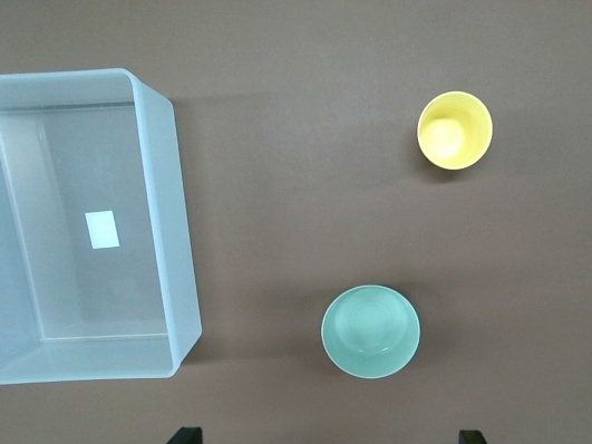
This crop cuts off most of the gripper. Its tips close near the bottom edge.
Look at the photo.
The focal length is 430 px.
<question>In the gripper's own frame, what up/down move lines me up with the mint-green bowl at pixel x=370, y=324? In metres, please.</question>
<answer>For the arm to point straight at the mint-green bowl at pixel x=370, y=324, its up/down shift in the end effector's frame is 0.043 metres down.</answer>
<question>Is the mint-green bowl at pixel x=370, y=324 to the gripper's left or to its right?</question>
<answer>Right!</answer>
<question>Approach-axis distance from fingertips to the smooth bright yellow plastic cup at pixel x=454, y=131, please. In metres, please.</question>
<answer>Approximately 0.374 metres.</answer>
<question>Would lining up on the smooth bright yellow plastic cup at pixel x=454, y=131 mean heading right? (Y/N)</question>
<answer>Y</answer>
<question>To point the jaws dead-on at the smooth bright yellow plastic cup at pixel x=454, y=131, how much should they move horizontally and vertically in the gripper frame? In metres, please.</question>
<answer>It's 0.123 metres to the right and 0.200 metres up in the gripper's frame.</answer>
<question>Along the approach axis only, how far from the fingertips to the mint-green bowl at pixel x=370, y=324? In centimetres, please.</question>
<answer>About 41.2 centimetres along the axis.</answer>
